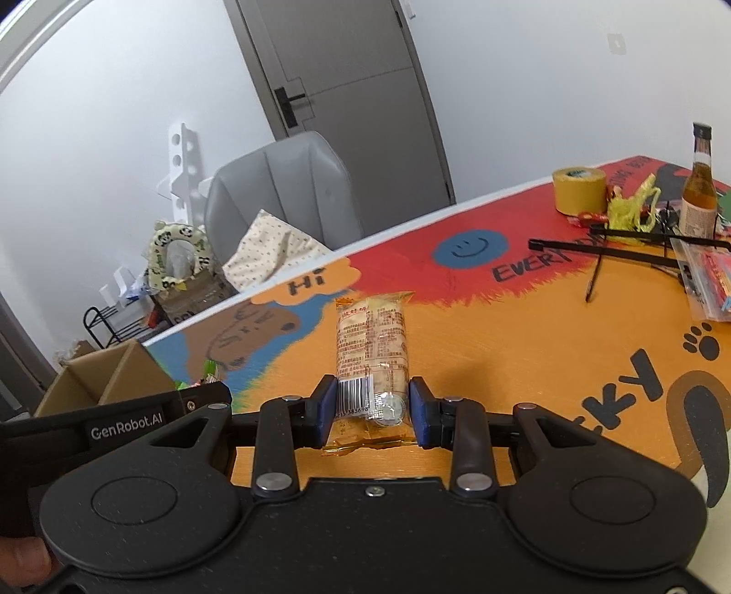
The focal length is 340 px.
distance camera the cracker pack located at (370,352)
Answer in inches.
Answer:
roughly 5.8 inches
Of pixel (582,96) and the bench located at (526,356), which is a longer way from the camera?
Answer:
pixel (582,96)
Work out how much farther pixel (544,164) lies from the camera than pixel (341,290) does. Answer in inches.
Answer:
roughly 22.6 inches
Give me the depth of pixel (273,244). Answer in inches.
Answer:
roughly 37.0 inches
